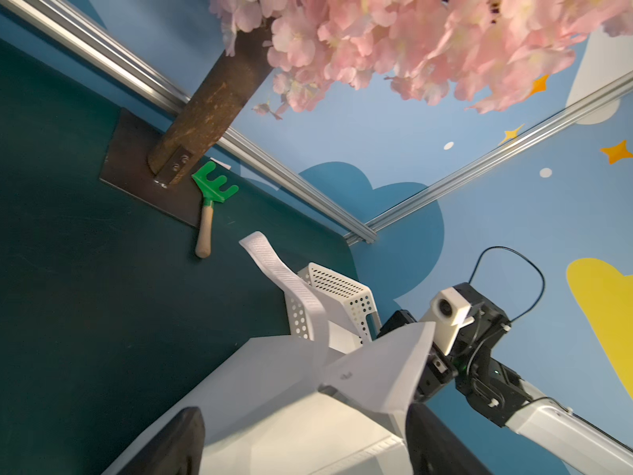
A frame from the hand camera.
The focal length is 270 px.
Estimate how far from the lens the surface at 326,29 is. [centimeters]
It's 22.1cm away.
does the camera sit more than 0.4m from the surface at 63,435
no
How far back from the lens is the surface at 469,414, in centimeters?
About 73.8cm.
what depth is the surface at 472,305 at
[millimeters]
It's about 298mm away.
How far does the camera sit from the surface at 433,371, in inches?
Depth: 13.0in.
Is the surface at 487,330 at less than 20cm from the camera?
no
